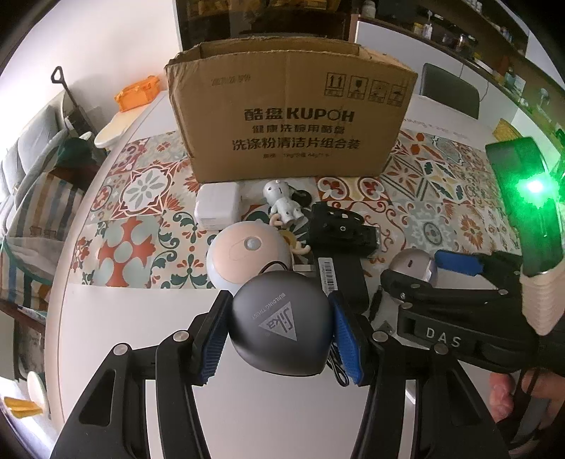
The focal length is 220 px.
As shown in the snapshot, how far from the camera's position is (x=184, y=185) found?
0.250 meters

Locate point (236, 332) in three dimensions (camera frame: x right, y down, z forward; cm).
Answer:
(-2.1, 4.4, 9.6)

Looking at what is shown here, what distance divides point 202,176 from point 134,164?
16.5cm

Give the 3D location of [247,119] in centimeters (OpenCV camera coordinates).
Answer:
(-3.0, -10.9, 17.3)

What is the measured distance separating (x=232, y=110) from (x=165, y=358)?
0.186m

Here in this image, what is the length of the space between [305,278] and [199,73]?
0.171 m

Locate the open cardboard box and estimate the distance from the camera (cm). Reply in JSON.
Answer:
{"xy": [293, 120], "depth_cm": 17.8}

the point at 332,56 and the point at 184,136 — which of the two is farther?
the point at 184,136

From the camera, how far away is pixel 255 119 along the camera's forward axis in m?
0.174

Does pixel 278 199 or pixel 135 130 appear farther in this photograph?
pixel 135 130

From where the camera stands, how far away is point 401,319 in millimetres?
100

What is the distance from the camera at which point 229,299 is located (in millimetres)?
107

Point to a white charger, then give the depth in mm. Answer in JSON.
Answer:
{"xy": [217, 207], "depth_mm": 196}

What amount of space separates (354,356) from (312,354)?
26mm

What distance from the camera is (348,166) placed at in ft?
0.763

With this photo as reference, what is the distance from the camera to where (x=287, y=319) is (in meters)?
0.093

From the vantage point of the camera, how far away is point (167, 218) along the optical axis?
0.736ft

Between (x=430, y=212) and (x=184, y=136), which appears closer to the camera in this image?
(x=184, y=136)

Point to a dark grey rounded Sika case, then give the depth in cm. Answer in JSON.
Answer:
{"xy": [281, 325], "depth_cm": 9.2}

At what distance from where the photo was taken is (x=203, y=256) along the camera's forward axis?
200 mm
